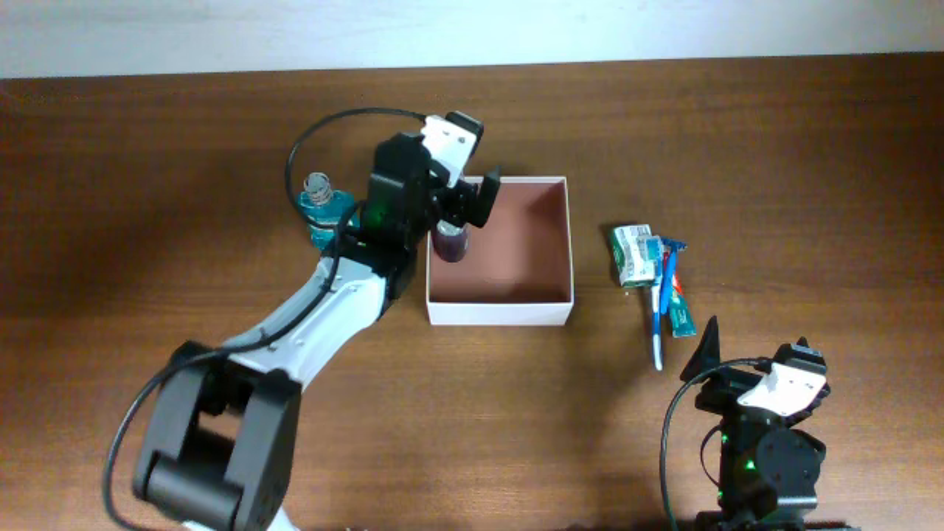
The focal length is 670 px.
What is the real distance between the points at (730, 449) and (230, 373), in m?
0.497
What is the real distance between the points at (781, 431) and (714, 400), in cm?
11.9
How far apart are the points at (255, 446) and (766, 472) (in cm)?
42.8
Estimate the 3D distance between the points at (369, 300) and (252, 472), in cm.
19.7
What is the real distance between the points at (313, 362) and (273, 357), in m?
0.045
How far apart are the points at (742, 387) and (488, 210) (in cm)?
33.6
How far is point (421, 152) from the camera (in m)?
0.666
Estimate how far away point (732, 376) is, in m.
0.700
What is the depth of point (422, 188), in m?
0.667
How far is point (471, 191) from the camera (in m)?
0.758
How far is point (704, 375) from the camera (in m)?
0.726
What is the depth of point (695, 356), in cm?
76.3
